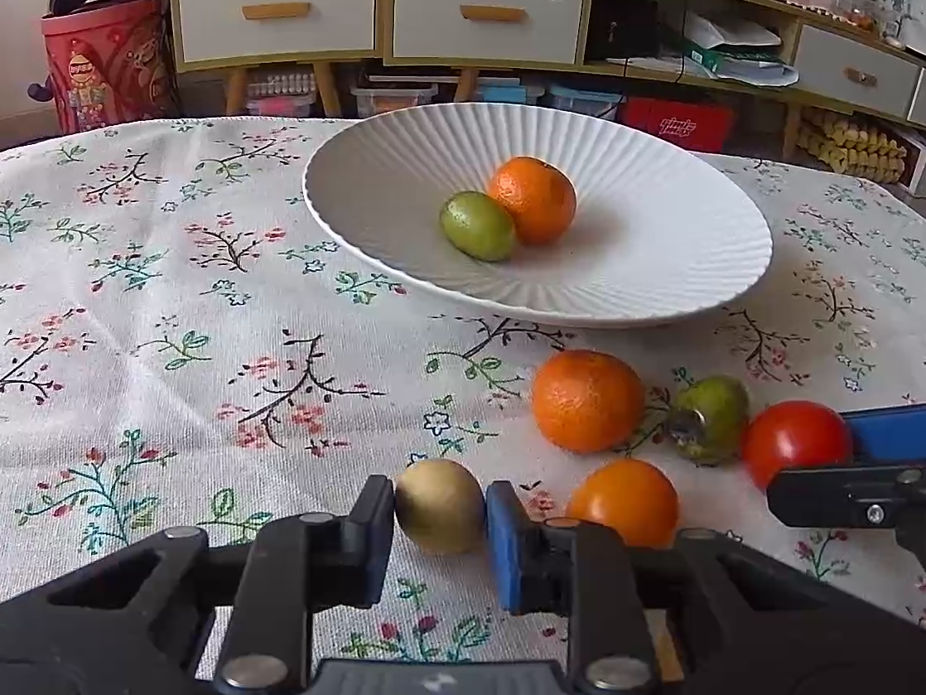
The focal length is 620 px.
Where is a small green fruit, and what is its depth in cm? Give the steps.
Position in the image: (478, 226)
Opposite edges: (447, 200), (510, 253)
Size in the image = √((510 - 447)² + (253 - 200)²) = 82 px
True size ≈ 3.7 cm
Distance from the camera = focal length × true size / size in the image = 620 × 3.7 / 82 = 28.0 cm
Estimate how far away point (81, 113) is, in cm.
100.3
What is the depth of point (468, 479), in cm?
15.3
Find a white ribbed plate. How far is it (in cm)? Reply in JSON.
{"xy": [662, 241], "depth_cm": 28.2}
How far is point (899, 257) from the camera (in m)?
0.355
